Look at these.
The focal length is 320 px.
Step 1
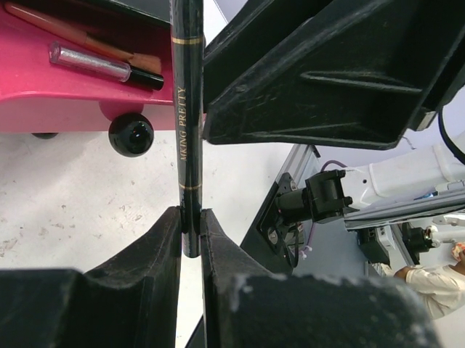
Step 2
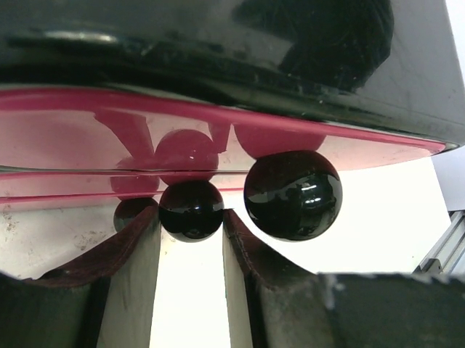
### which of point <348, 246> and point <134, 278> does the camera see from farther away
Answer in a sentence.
Point <348, 246> sits farther back.

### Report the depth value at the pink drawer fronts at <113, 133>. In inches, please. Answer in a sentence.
The camera is 2.4 in from the pink drawer fronts at <113, 133>.

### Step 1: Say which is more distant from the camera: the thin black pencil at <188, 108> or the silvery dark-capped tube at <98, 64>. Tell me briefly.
Farther: the silvery dark-capped tube

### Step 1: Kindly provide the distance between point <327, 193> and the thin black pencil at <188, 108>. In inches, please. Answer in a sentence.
That's roughly 19.0 in.

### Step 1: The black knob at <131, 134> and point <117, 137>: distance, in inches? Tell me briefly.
Just about 0.4 in.

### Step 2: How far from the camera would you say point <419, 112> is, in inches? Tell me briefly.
Somewhere near 3.8 in.

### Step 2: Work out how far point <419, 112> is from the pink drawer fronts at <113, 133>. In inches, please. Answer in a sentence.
I'd say 3.4 in.

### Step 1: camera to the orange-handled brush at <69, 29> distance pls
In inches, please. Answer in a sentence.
Its depth is about 8.0 in.

